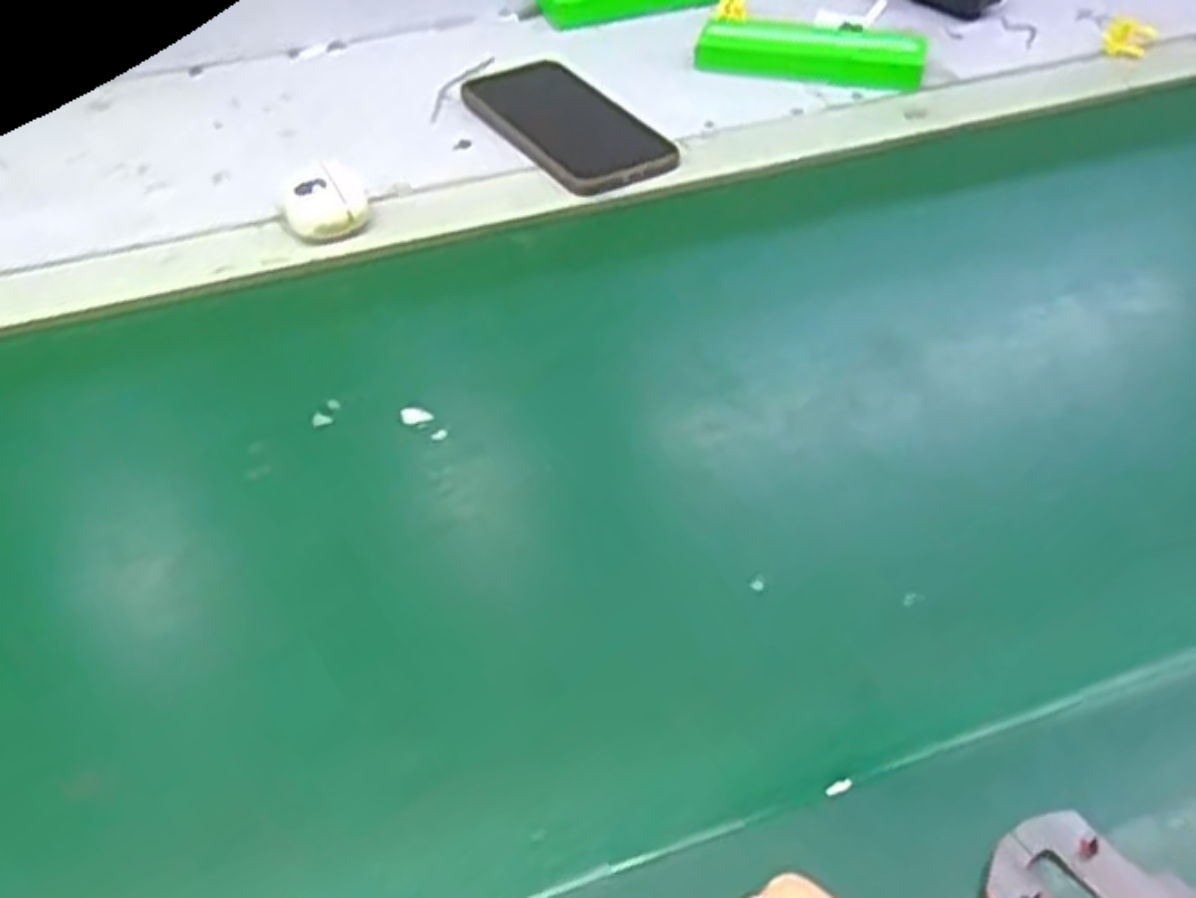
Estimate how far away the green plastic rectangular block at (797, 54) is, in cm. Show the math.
Edges: (695, 44), (927, 63)
True size parallel to the image plane ≈ 16.1 cm
Size in the image = √((927 - 695)² + (63 - 44)²) = 233 px
Focal length ≈ 1230 px
Depth = focal length × true size / size in the image = 1230 × 16.1 / 233 = 85.0 cm
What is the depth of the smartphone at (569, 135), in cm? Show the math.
Edges: (462, 85), (679, 162)
True size parallel to the image plane ≈ 14.6 cm
Size in the image = √((679 - 462)² + (162 - 85)²) = 230 px
Depth = focal length × true size / size in the image = 1230 × 14.6 / 230 = 78.1 cm
